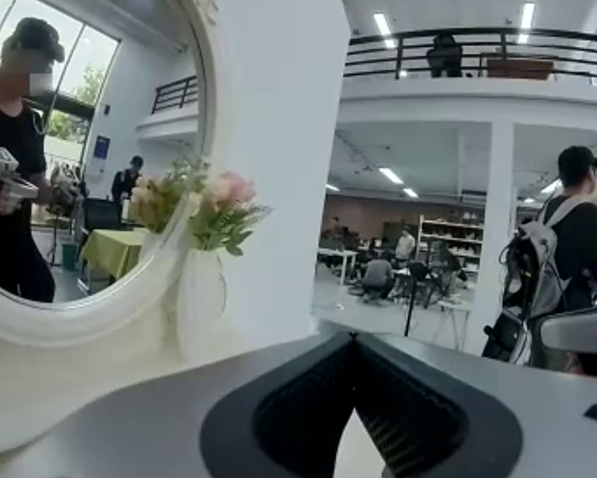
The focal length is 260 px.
**Estimate the distance from the camera to the spot at pixel <592, 88>. Use metres.**
It's roughly 1.343 m from the lens.

**dist the spot at pixel <230, 44> to the spot at pixel <266, 267>? Use metres.**
roughly 0.585 m

**What's the depth of the spot at pixel <461, 93> in this frame? Use metres.**
Somewhere near 2.129 m.

